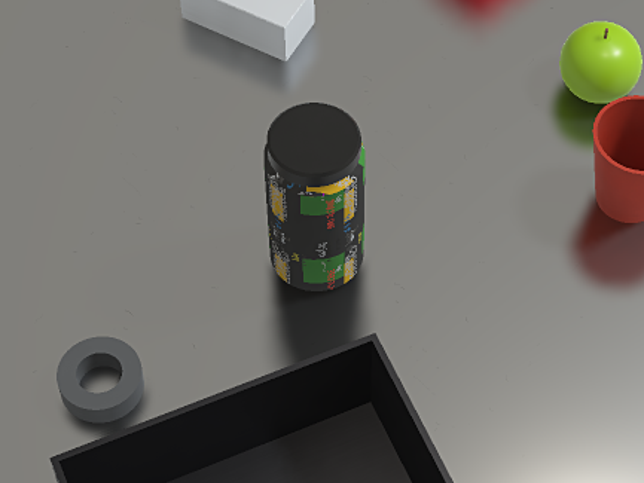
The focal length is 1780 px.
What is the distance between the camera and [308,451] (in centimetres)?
123.4

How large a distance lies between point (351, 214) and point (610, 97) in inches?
10.26

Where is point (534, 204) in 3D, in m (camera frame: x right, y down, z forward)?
(0.162, -0.028, 1.350)

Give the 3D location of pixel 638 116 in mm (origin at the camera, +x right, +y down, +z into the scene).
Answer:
(236, -93, 1320)

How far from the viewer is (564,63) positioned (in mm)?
1377

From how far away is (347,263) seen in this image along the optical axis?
128.7 cm

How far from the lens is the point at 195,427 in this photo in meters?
1.18

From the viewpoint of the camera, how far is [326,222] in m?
1.23

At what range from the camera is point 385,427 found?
1236mm

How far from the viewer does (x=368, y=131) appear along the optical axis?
1.39m

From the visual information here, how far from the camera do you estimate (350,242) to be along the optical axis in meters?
1.27
